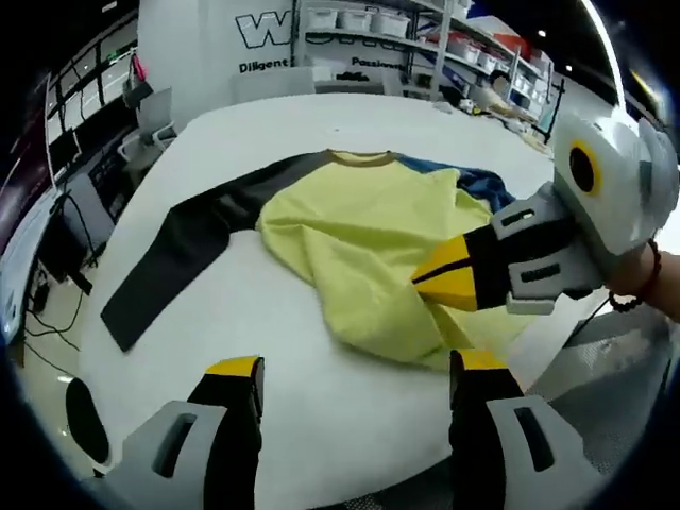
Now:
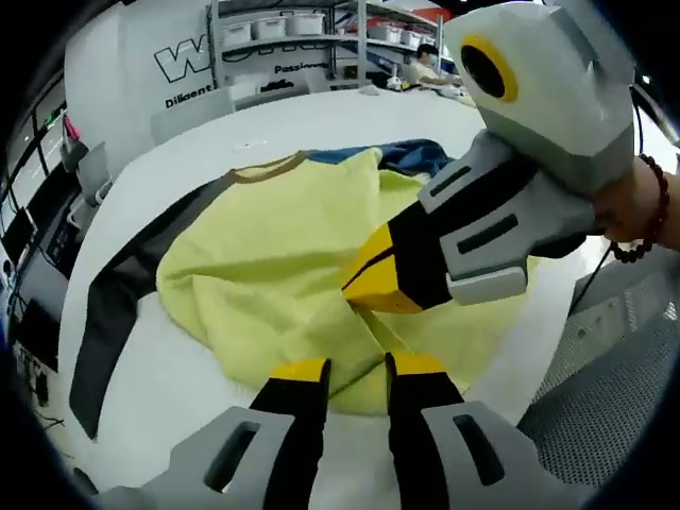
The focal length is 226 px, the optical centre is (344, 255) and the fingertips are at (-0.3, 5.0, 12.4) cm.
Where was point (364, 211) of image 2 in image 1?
[444, 218]
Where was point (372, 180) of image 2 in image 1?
[452, 195]
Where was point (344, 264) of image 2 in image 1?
[427, 249]
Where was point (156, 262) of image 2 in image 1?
[259, 206]
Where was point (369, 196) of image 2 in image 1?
[448, 206]
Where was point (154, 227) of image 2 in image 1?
[254, 177]
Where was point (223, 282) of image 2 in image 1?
[328, 236]
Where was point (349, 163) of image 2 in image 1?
[435, 175]
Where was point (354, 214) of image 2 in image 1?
[437, 217]
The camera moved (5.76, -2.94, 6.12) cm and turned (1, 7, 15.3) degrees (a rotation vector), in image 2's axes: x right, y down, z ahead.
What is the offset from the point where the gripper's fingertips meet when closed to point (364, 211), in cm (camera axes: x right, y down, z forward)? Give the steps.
Match in image 1: (444, 218)
Lens distortion: too large to triangulate
Depth by eye ≈ 22.1 cm
Right of the camera = (x - centre x) × depth / focal length = (364 - 344) × 22.1 / 226 = 2.0 cm
Down from the camera = (y - centre y) × depth / focal length = (211 - 255) × 22.1 / 226 = -4.3 cm
From the fingertips = (right, down, depth) - fingertips = (2.0, -4.3, 22.1) - (-0.3, 5.0, 12.4) = (2.3, -9.3, 9.7) cm
Between the fingers? no
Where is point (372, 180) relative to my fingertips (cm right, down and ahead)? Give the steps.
Match in image 1: (452, 195)
Lens distortion: too large to triangulate
Depth by eye ≈ 23.9 cm
Right of the camera ≈ 3.0 cm
Down from the camera ≈ -8.3 cm
From the fingertips = (right, down, depth) - fingertips = (3.0, -8.3, 23.9) - (-0.3, 5.0, 12.4) = (3.3, -13.3, 11.5) cm
Between the fingers? no
